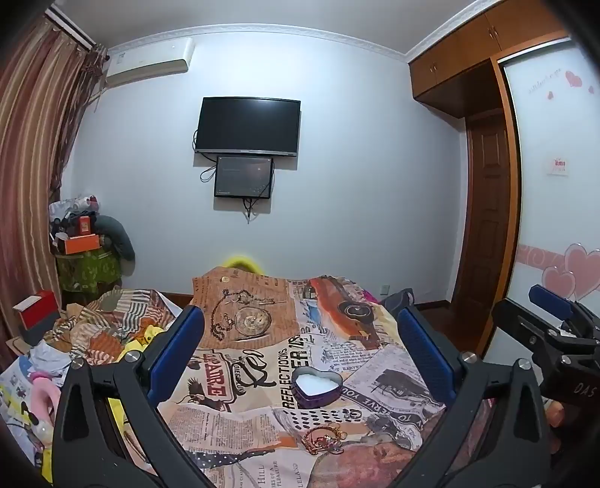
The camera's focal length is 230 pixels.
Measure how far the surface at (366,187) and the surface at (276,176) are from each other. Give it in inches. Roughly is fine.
about 28 inches
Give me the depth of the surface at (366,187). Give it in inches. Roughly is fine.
about 68 inches
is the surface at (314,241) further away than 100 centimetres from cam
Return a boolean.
true
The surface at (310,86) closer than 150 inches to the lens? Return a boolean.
true
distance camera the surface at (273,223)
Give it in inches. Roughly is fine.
about 65 inches
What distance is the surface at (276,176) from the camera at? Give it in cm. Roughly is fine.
about 160 centimetres
